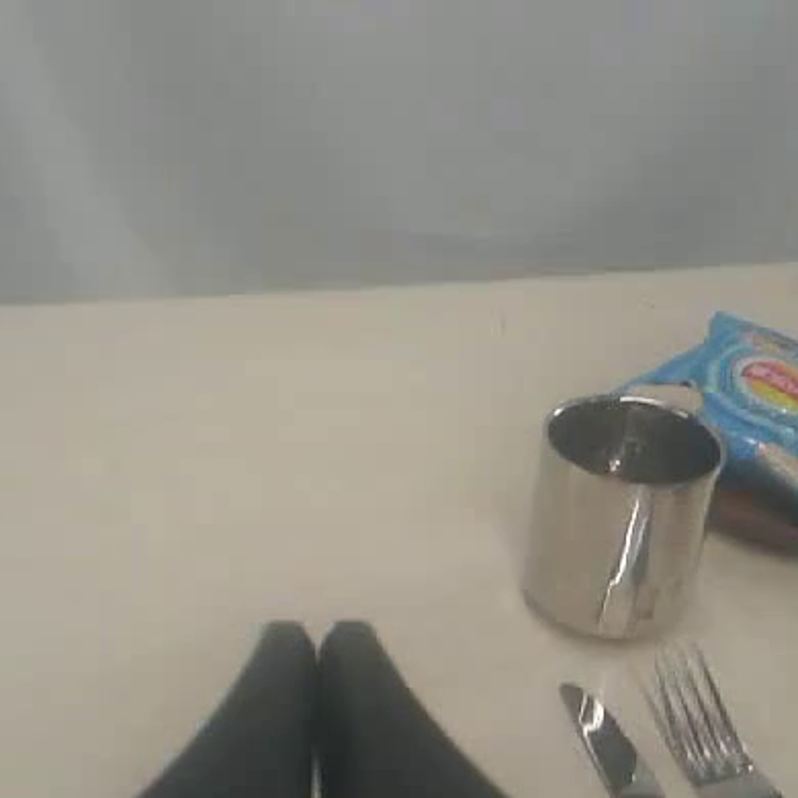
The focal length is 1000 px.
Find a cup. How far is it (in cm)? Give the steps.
Location: (629, 461)
Edge pixels: (595, 635), (643, 397)
Size in pixels = √((643 - 595)² + (635 - 397)²) = 243 px
Real size ≈ 9.7 cm
Depth = focal length × real size / size in pixels = 1000 × 9.7 / 243 = 39.9 cm
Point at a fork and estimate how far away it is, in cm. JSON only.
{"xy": [688, 706], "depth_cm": 36.9}
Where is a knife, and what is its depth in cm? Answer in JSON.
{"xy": [635, 788], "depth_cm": 33.9}
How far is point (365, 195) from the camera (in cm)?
94.5
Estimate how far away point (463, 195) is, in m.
0.97
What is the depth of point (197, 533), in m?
0.45
